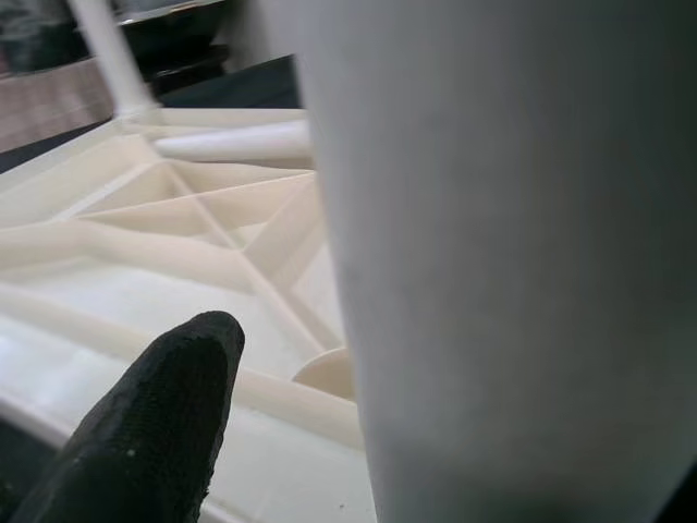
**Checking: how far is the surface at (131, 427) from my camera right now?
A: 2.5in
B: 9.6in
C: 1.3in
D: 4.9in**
A

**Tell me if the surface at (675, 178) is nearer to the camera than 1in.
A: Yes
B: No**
B

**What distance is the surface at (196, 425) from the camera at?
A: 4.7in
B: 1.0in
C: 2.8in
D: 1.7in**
C

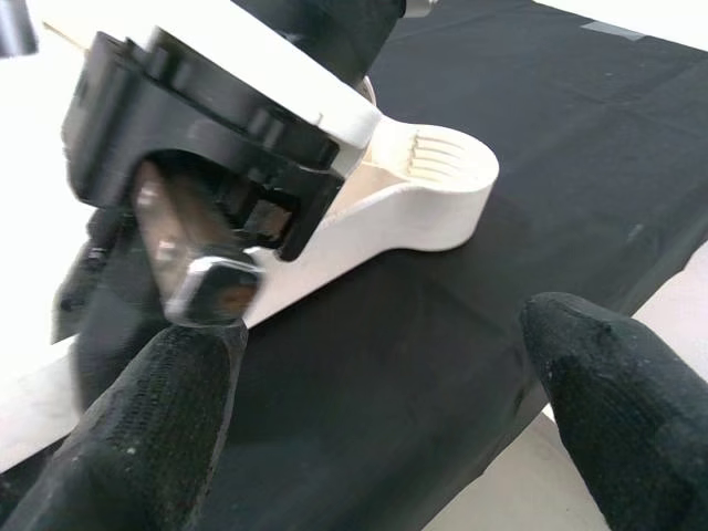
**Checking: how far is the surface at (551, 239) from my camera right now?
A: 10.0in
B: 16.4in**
A

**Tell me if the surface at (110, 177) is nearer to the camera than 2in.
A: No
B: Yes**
A

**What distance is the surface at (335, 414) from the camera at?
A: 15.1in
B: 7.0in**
B

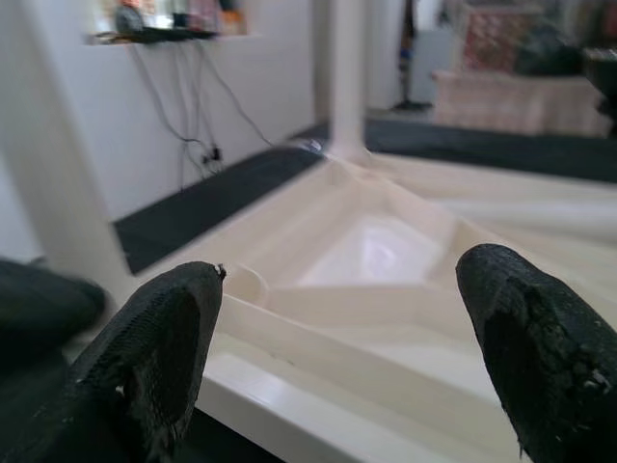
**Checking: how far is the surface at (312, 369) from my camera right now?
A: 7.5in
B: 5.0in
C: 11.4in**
A

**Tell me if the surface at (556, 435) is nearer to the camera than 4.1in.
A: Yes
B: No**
A

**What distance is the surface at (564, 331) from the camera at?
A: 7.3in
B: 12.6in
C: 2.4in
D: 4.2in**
C

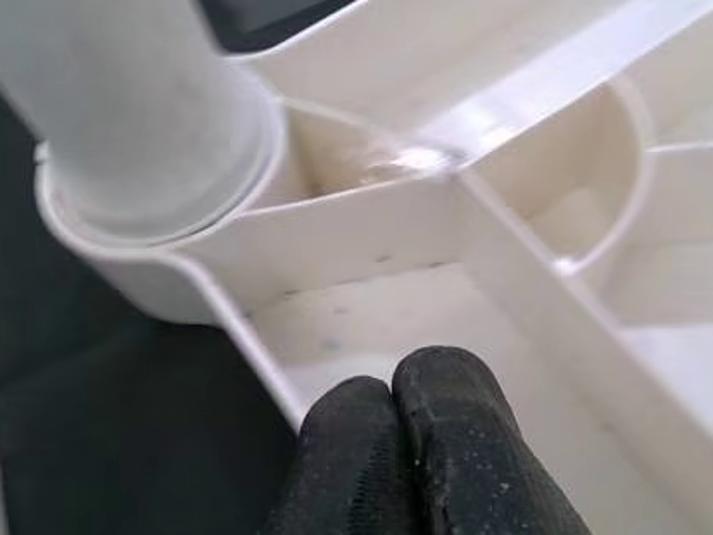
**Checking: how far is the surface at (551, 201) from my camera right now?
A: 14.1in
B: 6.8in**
B

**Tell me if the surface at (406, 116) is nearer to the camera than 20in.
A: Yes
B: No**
A

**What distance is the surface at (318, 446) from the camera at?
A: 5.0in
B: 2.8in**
B

